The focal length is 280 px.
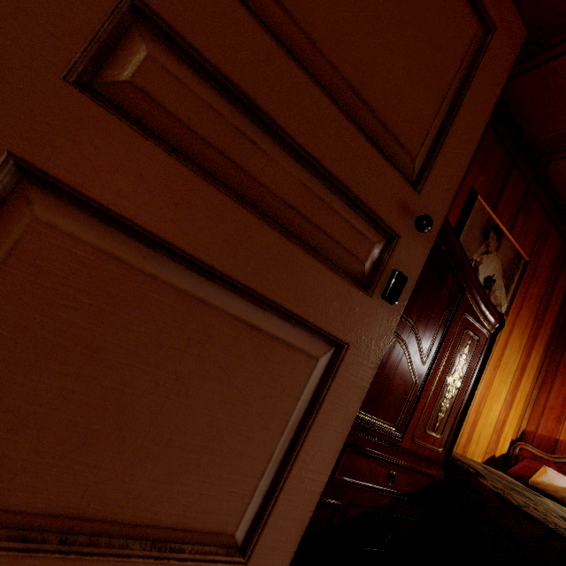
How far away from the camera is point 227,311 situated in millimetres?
647

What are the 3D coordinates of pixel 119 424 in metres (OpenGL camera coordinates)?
(-0.33, -0.28, -0.57)

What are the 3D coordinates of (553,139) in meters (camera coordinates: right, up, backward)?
(2.05, 1.09, -2.15)

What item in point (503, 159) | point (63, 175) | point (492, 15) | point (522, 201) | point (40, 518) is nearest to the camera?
point (63, 175)

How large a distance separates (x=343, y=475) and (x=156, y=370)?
2.90ft

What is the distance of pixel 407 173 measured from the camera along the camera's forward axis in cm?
88

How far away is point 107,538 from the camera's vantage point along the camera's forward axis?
60 centimetres

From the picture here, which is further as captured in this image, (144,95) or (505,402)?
(505,402)

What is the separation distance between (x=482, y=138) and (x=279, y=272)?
91.2 inches

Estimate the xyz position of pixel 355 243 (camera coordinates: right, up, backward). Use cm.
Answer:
(20, 11, -79)

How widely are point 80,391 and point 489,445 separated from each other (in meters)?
3.26

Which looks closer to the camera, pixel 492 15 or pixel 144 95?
pixel 144 95

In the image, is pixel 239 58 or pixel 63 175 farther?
pixel 239 58

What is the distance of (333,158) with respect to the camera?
0.74 m

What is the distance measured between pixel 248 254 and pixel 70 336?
38 centimetres

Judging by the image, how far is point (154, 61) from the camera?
21.2 inches

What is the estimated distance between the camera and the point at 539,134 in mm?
2168

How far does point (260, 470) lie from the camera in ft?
2.36

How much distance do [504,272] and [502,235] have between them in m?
0.32

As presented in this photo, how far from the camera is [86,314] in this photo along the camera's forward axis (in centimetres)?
53

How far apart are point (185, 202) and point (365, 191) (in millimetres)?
489

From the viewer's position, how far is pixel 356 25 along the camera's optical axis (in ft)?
2.40

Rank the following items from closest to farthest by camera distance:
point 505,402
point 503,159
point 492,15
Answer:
point 492,15 → point 503,159 → point 505,402
